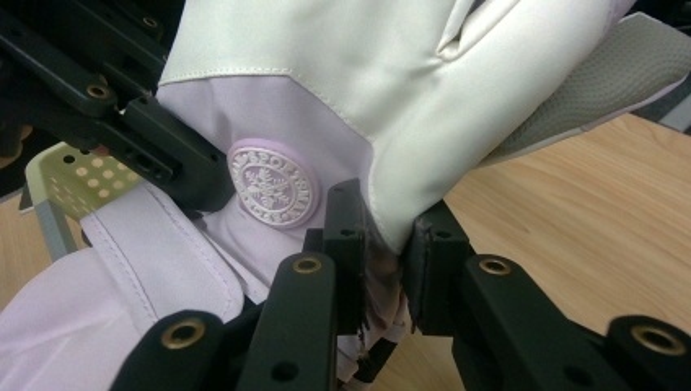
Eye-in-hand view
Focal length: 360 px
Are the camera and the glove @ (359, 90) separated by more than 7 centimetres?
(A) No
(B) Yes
B
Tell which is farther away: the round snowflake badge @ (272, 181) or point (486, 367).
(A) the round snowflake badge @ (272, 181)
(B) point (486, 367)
A
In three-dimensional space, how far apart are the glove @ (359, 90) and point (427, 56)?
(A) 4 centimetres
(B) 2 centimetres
B
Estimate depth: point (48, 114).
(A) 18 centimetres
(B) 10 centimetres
B
